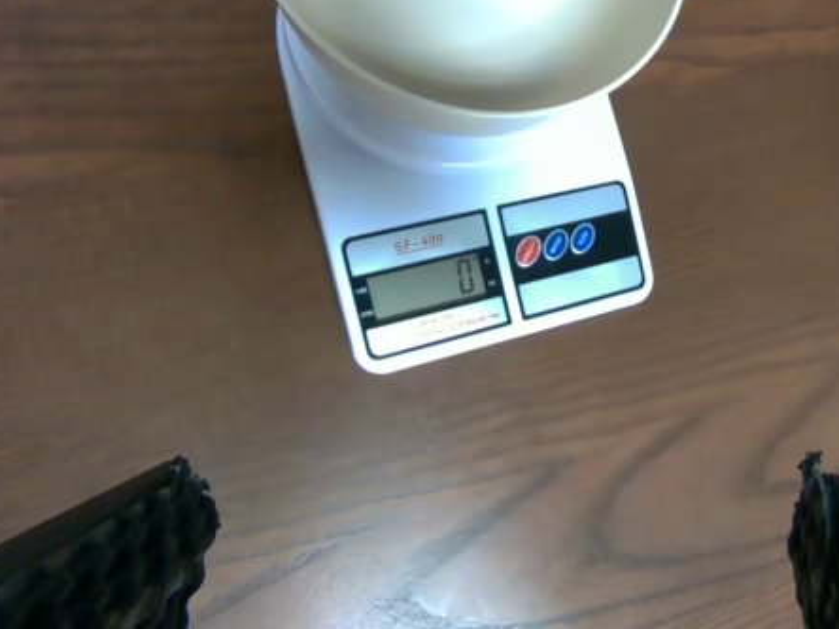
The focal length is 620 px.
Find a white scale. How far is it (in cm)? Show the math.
Pixel: (484, 233)
Opposite edges: (313, 199), (615, 122)
Size in the image = √((615 - 313)² + (199 - 122)²) = 312 px
True size ≈ 15.1 cm
Depth = focal length · true size / size in the image = 620 · 15.1 / 312 = 30.0 cm
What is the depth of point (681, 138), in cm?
34.5
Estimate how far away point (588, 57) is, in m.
0.275
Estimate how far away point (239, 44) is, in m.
0.289
